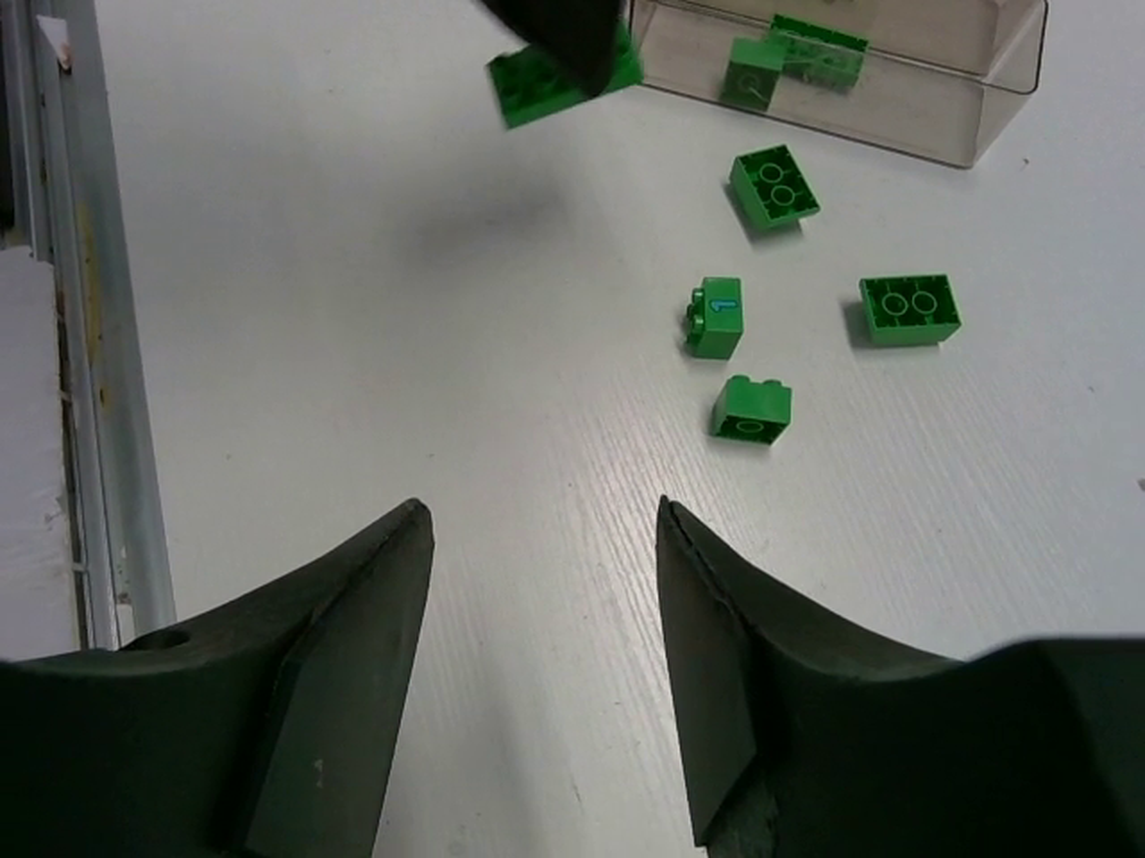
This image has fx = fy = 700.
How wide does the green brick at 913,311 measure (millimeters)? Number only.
47
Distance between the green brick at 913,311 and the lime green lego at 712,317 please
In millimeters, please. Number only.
111
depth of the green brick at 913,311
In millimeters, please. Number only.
368
